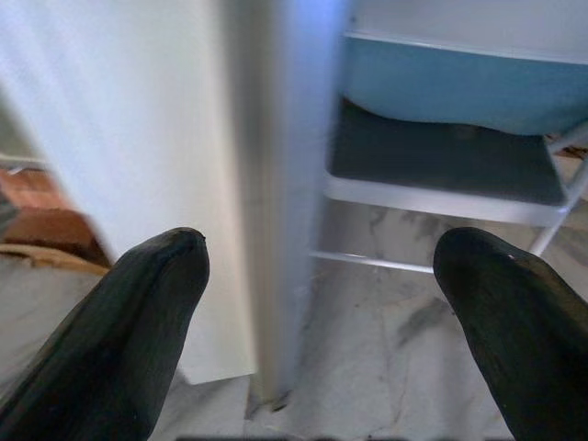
distance between the spot at pixel (329, 286) and the spot at pixel (186, 256) (centimeters): 78.3
viewer distance to the spot at pixel (209, 423) (centimeters): 66.9
the spot at pixel (311, 406) camera depth (centimeters): 69.0
the spot at pixel (187, 292) distance from the spot at pixel (209, 423) (centimeters): 69.1
more remote of the spot at pixel (329, 286) and the spot at pixel (186, 256): spot at pixel (329, 286)
camera depth of the spot at pixel (548, 340) (centimeters): 6.3
the spot at pixel (187, 292) distance from lens (centimeters): 8.7
depth of the spot at pixel (152, 265) (centimeters): 7.2
